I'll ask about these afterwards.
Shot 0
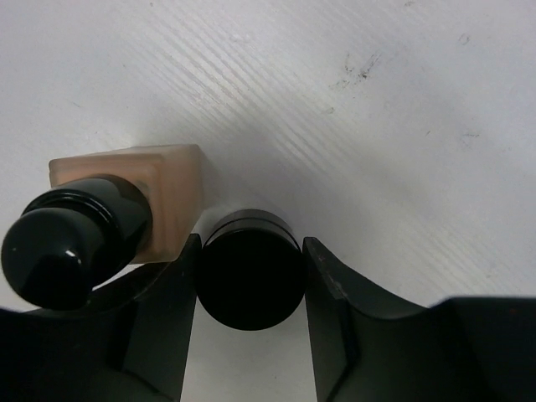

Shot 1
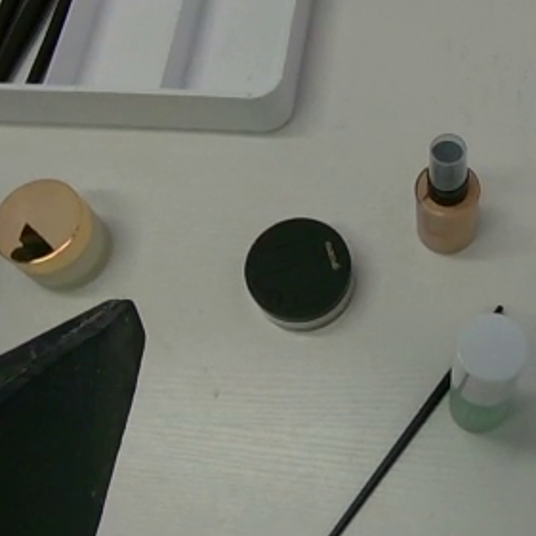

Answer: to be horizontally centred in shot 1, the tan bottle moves left.
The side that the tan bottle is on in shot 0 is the left.
